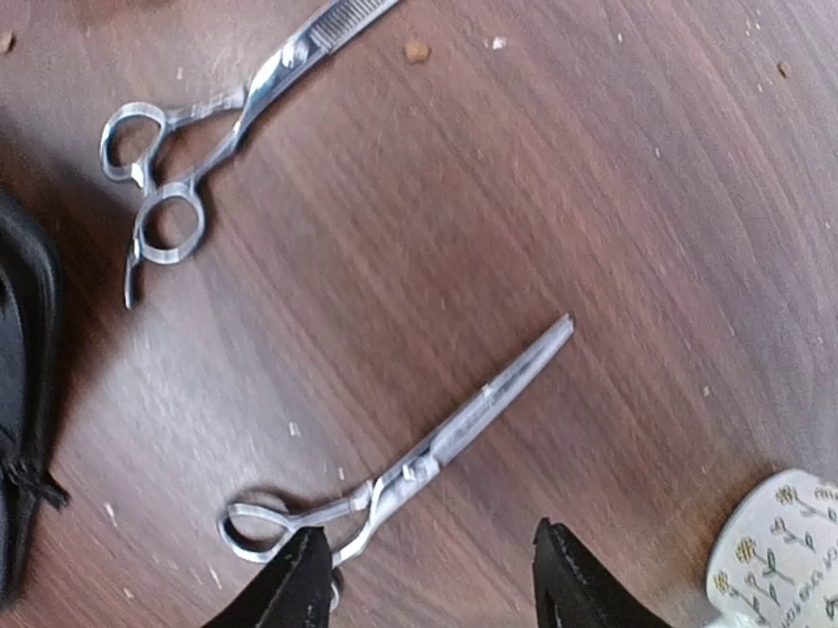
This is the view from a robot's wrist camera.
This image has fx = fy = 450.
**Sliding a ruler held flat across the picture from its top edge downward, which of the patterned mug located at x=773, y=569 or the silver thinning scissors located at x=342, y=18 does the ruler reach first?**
the silver thinning scissors

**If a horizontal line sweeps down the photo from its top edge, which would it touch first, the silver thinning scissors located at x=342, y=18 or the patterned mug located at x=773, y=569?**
the silver thinning scissors

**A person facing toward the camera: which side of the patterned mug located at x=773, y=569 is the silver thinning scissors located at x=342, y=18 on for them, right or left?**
right

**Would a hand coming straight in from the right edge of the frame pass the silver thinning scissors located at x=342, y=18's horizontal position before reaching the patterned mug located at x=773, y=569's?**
no

